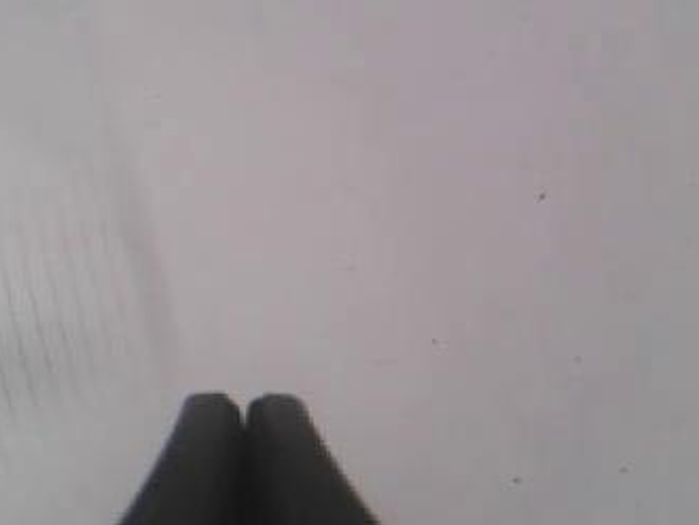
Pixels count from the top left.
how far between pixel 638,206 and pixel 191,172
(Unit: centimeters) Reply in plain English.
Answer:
Estimated: 11 cm.
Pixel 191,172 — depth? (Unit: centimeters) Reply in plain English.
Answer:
It's roughly 27 cm from the lens.
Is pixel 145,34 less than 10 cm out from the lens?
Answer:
no
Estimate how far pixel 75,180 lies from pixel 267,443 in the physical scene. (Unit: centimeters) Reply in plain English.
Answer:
Estimated: 19 cm.
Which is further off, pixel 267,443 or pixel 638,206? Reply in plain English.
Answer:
Pixel 638,206 is further.
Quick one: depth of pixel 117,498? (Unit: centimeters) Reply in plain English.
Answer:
About 29 cm from the camera.
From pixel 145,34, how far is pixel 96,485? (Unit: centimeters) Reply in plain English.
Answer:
approx 13 cm
